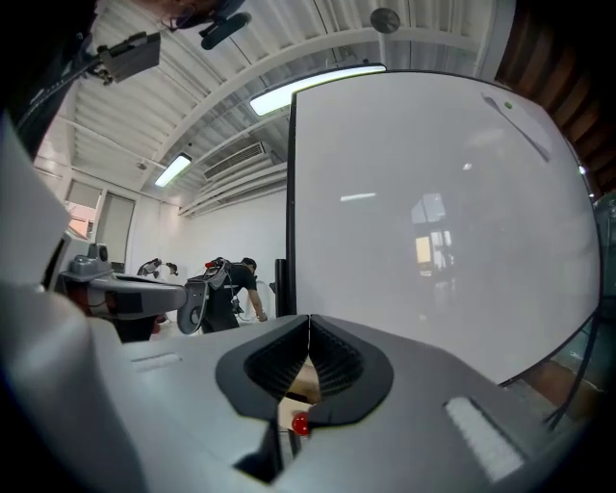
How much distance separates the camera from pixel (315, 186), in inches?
Roughly 11.2 in.
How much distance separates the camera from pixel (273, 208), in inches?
Roughly 89.8 in.
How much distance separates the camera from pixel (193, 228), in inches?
Roughly 118.2 in.
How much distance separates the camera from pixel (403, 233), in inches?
Roughly 8.6 in.
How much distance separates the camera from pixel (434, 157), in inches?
Roughly 8.2 in.
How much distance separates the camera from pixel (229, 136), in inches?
Roughly 61.2 in.
